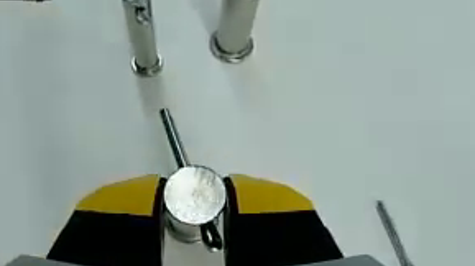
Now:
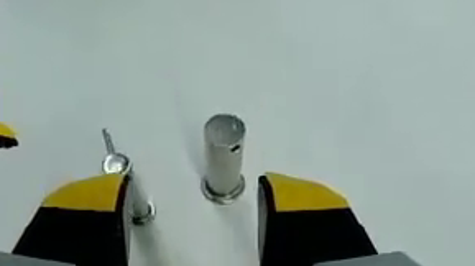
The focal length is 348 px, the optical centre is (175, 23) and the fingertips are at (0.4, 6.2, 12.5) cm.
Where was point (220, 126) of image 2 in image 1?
out of view
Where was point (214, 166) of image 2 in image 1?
[228, 15]
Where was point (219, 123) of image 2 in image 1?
out of view
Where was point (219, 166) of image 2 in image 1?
[233, 15]
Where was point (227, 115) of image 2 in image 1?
out of view
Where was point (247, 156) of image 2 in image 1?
[261, 9]
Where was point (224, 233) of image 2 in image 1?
[227, 91]
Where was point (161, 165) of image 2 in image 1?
[175, 21]
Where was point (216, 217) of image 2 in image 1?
[221, 74]
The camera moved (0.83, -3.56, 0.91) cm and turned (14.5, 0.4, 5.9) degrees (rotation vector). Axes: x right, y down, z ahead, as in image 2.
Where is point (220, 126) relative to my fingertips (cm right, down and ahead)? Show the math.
Match in image 1: out of view, so can't triangulate
Depth ≈ 15.6 cm
Right of the camera ≈ 2.1 cm
Down from the camera ≈ 4.8 cm
Offset = (right, down, depth) − fingertips = (2.1, 4.8, 15.6) − (0.4, 6.2, 12.5) = (1.7, -1.4, 3.1) cm
Between the fingers? no
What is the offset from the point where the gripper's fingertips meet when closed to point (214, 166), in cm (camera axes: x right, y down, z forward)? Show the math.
Match in image 1: (228, 15)
Lens distortion: too large to triangulate
Depth ≈ 16.3 cm
Right of the camera ≈ 2.0 cm
Down from the camera ≈ 7.2 cm
Offset = (right, down, depth) − fingertips = (2.0, 7.2, 16.3) − (0.4, 6.2, 12.5) = (1.6, 1.0, 3.8) cm
Between the fingers? no
